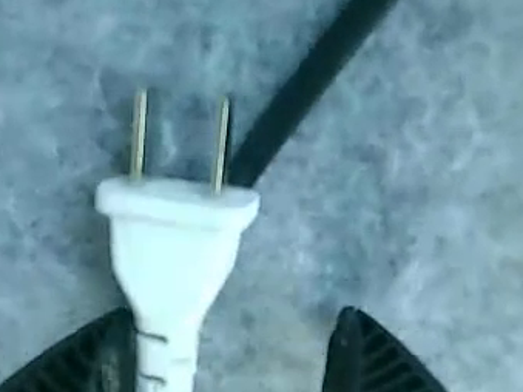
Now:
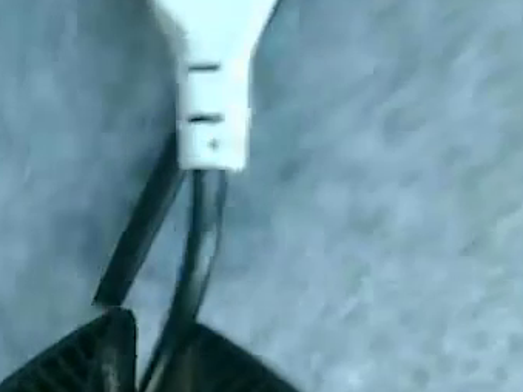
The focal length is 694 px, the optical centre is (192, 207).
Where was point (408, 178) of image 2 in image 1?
hidden
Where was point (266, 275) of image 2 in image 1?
out of view
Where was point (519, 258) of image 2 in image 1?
out of view
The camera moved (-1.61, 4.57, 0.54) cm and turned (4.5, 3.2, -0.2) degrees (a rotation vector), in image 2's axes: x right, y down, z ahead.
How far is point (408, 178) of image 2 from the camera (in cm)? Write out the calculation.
In image 1: hidden, so can't triangulate
Estimated depth: about 12.5 cm
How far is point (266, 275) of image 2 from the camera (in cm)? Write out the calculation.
In image 1: out of view, so can't triangulate
Estimated depth: about 12.9 cm
